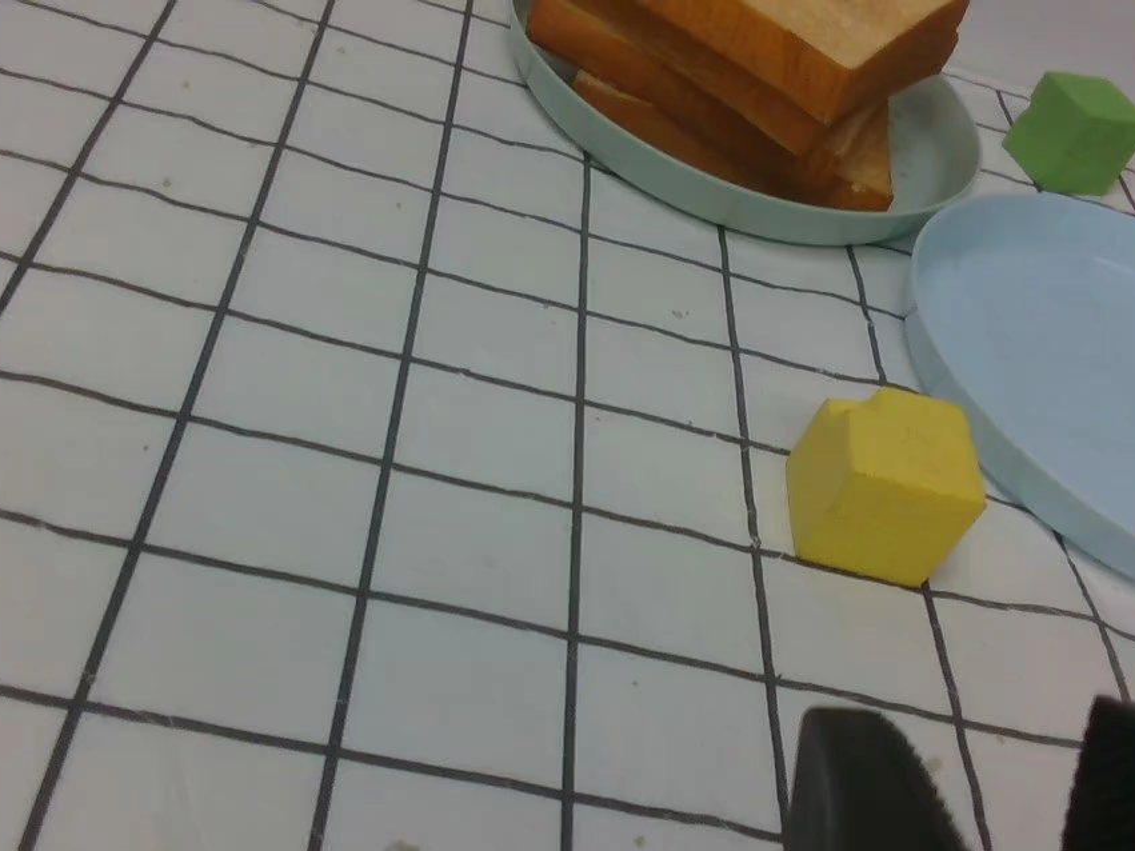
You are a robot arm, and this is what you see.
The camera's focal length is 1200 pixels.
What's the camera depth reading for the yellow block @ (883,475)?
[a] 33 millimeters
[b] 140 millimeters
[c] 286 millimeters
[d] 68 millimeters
c
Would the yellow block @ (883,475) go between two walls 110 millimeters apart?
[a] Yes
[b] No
a
